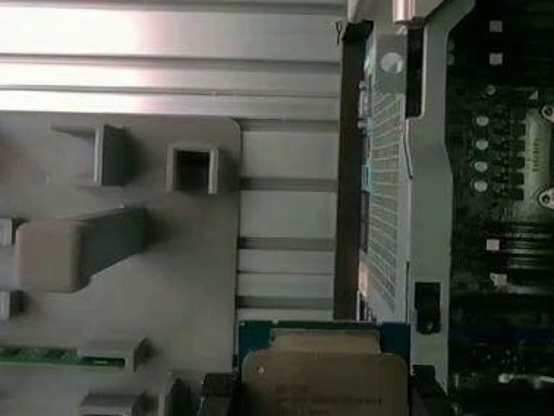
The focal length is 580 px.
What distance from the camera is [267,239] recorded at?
39.7cm

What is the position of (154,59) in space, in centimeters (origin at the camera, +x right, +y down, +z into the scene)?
(-8.3, -10.1, 38.9)

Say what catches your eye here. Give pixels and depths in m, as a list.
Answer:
- green memory stick (28,353): 0.379 m

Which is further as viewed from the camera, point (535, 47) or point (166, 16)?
point (166, 16)

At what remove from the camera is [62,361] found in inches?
14.68

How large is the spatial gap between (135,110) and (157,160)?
0.125 ft

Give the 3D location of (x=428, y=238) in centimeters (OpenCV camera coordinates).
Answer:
(5.8, 1.1, 22.1)

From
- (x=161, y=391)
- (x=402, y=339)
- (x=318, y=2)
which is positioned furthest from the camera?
(x=318, y=2)

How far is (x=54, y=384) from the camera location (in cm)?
39.5

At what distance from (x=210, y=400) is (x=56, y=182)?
11.36 inches

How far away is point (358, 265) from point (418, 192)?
163 mm

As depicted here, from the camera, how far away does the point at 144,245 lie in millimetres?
390

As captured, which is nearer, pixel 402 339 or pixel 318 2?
pixel 402 339

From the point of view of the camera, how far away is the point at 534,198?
367mm

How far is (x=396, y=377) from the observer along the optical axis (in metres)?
0.150

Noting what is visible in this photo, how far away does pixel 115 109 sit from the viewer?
39.2cm

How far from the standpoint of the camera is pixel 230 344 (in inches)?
15.45

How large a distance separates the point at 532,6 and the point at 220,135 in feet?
0.706
